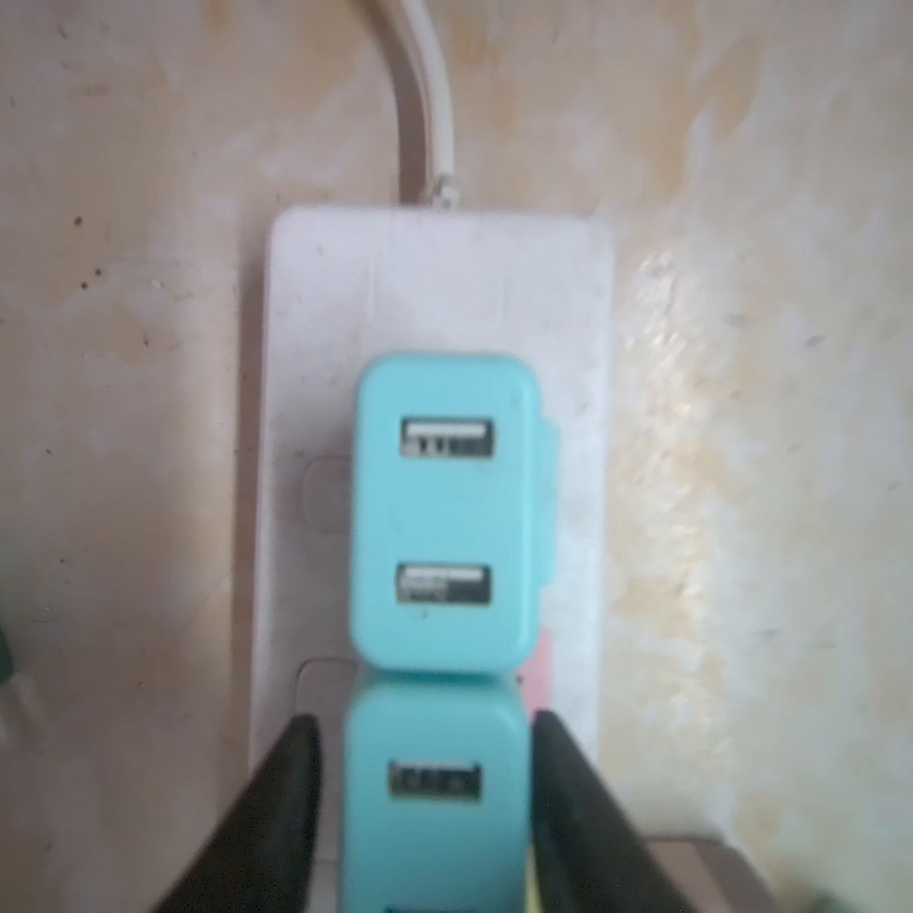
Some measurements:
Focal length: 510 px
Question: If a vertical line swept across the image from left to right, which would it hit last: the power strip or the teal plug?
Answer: the power strip

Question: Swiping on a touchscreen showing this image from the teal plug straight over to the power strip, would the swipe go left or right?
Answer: right

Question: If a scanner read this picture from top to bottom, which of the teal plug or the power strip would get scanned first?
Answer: the power strip

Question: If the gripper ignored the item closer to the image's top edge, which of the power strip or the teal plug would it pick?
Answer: the teal plug

